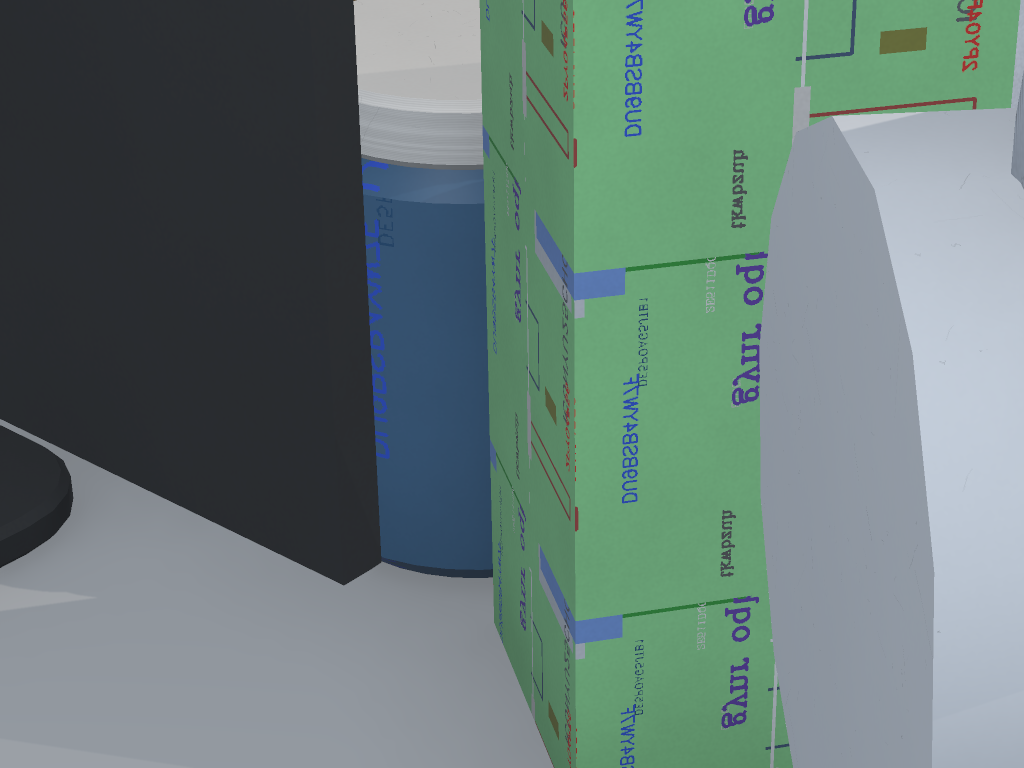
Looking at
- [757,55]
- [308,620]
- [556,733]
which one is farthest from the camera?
[308,620]

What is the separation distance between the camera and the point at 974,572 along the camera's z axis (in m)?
0.239

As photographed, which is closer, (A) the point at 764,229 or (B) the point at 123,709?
(A) the point at 764,229

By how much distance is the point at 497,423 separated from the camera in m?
0.461

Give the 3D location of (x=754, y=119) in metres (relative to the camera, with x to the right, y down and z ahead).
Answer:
(0.039, -0.043, 0.374)

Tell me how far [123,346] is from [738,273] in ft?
0.341

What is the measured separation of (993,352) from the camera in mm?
244

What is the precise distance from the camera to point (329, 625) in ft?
1.619

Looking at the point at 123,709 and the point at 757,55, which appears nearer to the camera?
the point at 757,55

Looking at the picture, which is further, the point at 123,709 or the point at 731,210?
the point at 123,709

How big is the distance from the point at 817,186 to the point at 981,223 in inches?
1.48

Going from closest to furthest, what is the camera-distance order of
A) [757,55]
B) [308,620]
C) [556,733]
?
[757,55]
[556,733]
[308,620]

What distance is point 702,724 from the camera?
1.406ft

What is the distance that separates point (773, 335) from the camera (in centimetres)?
32.6

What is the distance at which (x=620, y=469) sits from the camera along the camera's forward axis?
1.309 feet

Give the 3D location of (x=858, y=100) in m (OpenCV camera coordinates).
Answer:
(0.057, -0.046, 0.377)

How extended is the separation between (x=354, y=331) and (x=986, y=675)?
114mm

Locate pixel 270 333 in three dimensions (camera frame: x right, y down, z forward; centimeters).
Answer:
(-3.4, -0.7, 32.6)

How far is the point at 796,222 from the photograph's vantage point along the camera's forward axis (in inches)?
11.98

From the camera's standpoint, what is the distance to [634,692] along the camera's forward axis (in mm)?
422

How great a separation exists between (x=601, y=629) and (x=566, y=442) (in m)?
0.037

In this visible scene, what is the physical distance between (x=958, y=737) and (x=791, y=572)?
7.8 centimetres

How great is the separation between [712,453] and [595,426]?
0.075 feet
